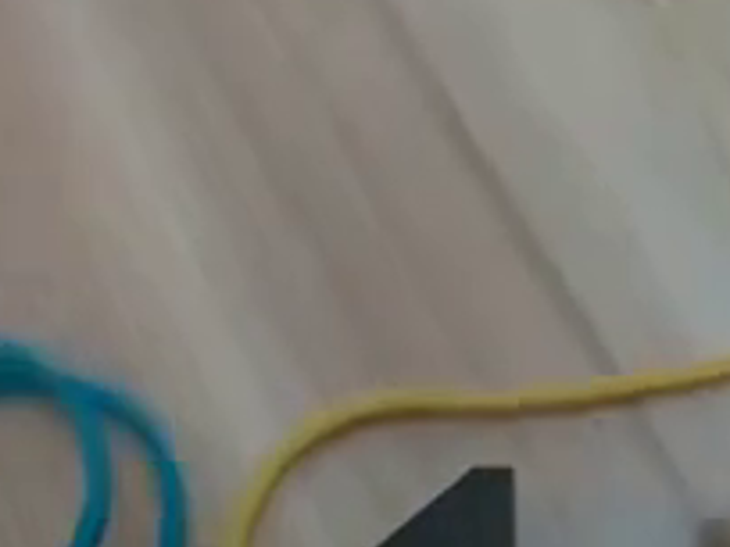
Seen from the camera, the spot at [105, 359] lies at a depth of 12cm.
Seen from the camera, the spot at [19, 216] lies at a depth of 13cm.
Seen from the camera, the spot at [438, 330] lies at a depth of 12cm.
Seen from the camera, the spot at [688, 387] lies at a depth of 12cm.
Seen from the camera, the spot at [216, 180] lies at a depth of 13cm.
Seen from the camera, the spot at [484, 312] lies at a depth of 12cm.
